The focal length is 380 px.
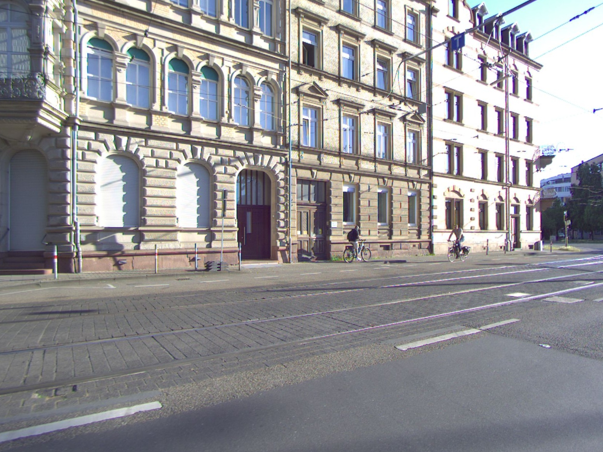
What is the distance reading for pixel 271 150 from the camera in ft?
56.8

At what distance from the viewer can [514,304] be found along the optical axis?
783cm

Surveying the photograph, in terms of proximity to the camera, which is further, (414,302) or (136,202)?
(136,202)

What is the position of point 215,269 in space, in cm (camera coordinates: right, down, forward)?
(-320, 155, 1396)

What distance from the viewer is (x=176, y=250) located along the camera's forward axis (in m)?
14.6

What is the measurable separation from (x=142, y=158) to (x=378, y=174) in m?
12.9

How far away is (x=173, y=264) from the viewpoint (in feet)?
47.4

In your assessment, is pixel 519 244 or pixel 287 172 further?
pixel 519 244

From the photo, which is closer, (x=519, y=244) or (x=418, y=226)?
(x=418, y=226)

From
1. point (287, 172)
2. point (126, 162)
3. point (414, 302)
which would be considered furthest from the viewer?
point (287, 172)

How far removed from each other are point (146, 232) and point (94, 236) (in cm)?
172

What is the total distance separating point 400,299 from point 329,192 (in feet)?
38.0

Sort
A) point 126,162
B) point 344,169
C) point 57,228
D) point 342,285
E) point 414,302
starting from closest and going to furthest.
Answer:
point 414,302 < point 342,285 < point 57,228 < point 126,162 < point 344,169

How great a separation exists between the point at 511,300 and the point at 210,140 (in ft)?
39.3

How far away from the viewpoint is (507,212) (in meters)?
30.6

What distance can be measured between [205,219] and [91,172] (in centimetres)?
460

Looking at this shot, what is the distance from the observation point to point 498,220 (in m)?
30.0

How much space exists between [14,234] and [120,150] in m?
4.43

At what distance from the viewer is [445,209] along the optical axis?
85.2ft

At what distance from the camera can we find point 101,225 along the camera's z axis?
13022 mm

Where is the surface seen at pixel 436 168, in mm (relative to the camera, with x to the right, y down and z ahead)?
(8610, -3550, 24807)

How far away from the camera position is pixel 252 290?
372 inches

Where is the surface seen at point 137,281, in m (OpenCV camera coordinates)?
(-4.88, 1.58, 11.01)
